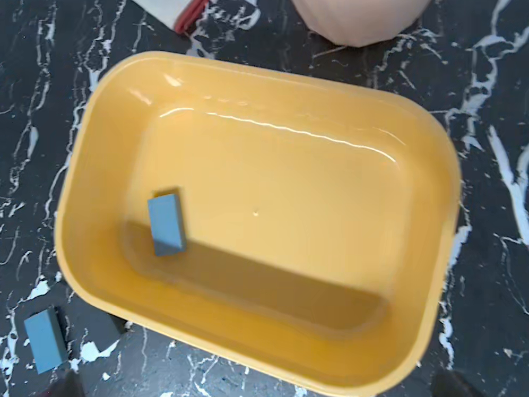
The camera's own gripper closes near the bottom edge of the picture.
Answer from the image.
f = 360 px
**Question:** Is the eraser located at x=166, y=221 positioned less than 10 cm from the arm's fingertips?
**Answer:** No

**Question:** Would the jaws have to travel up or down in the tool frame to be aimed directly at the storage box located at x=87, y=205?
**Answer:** Down

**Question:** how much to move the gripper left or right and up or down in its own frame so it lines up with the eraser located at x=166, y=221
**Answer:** Left 7.8 cm, down 6.1 cm

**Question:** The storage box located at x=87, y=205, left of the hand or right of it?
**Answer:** Left

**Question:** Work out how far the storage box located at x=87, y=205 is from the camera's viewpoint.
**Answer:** Approx. 26.4 cm

